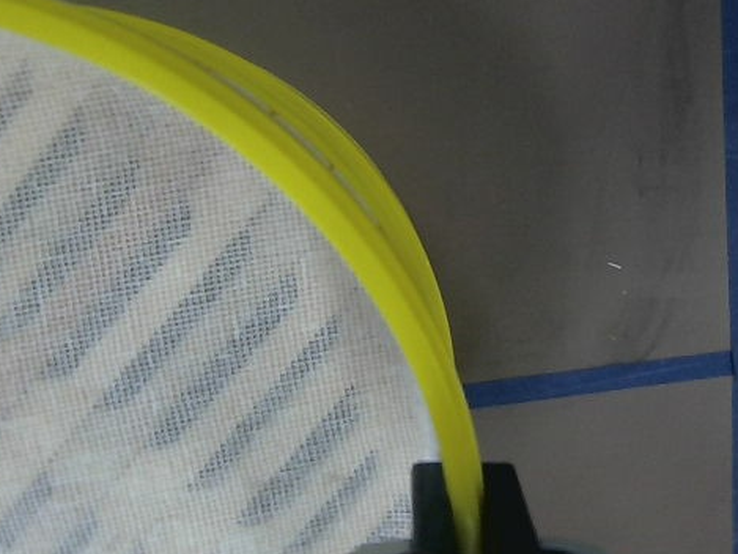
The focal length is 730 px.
[request] How distant is the surface at (x=277, y=501) from the surface at (x=8, y=210)? (in cm) Roughly is fine.
[reply] The distance is about 9 centimetres.
[request] the depth at the surface at (x=505, y=402)? (in cm) Roughly is fine.
[reply] It's about 27 centimetres away.
[request] From the camera, how far is the surface at (x=277, y=501)? (in cm) Roughly is fine.
[reply] 18 centimetres.
[request] Taking the surface at (x=446, y=504) as the closer one, how much farther is the surface at (x=428, y=49)? (in cm) Roughly is fine.
[reply] 10 centimetres more distance.
